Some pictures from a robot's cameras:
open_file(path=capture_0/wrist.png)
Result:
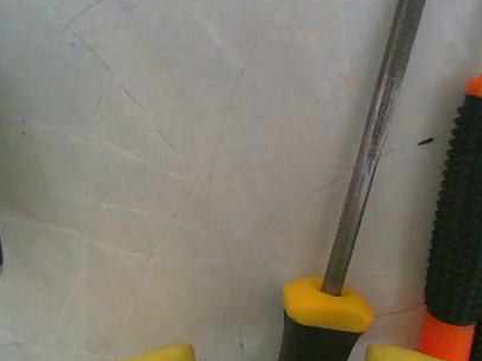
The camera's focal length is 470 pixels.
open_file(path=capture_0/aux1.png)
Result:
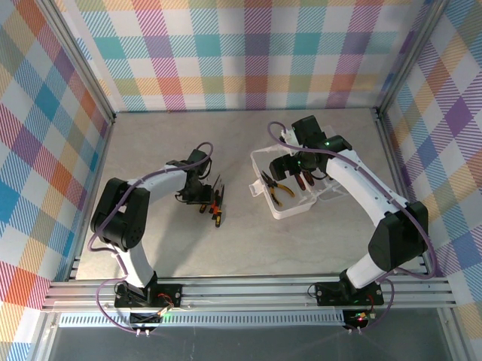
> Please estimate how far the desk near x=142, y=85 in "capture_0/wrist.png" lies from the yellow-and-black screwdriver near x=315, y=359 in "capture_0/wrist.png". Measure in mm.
59
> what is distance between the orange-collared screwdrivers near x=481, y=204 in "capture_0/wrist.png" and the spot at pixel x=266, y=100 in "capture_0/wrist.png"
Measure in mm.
43
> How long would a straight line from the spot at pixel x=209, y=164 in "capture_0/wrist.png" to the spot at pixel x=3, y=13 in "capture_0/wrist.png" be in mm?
41
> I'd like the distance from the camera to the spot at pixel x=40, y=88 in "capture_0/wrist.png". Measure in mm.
82
